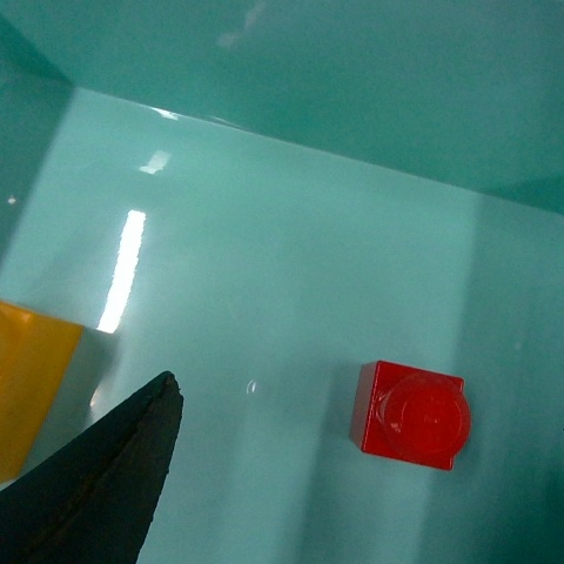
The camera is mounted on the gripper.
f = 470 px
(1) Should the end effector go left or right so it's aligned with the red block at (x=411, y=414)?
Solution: Pretty sure it's right.
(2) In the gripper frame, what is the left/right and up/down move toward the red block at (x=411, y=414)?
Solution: Move 15 mm to the right and 28 mm down.
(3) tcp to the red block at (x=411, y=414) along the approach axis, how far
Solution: Still 25 mm.
